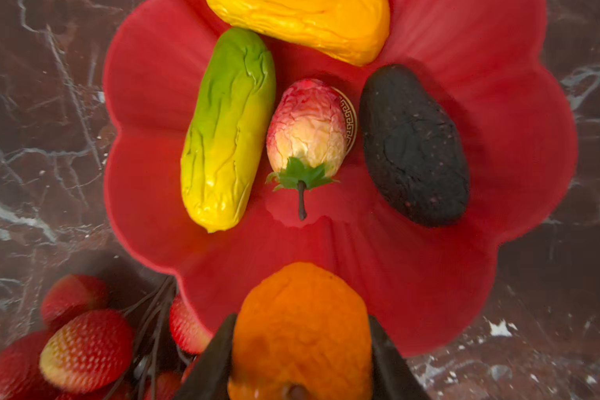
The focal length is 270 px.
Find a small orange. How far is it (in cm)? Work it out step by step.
Position in the image: (302, 340)
Opposite edges: (233, 335), (370, 335)
Size in pixels = 370 − 233 = 137 px
Actual size ≈ 3.9 cm
Depth = focal length × actual size ÷ size in pixels = 270 × 3.9 ÷ 137 = 7.7 cm
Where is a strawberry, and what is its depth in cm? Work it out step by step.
Position in the image: (85, 358)
Opposite edges: (67, 323), (109, 383)
Size in pixels = √((109 − 67)² + (383 − 323)²) = 73 px
Actual size ≈ 3.7 cm
Depth = focal length × actual size ÷ size in pixels = 270 × 3.7 ÷ 73 = 13.7 cm
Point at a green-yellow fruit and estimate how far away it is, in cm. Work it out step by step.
Position in the image: (224, 144)
Opposite edges: (201, 225), (255, 33)
Size in pixels = √((255 − 201)² + (225 − 33)²) = 199 px
Actual size ≈ 11.7 cm
Depth = focal length × actual size ÷ size in pixels = 270 × 11.7 ÷ 199 = 15.9 cm
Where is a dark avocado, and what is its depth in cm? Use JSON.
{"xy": [415, 158], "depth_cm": 13.0}
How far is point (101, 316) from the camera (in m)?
0.150
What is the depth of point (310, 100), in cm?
15.7
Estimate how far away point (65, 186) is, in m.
0.220
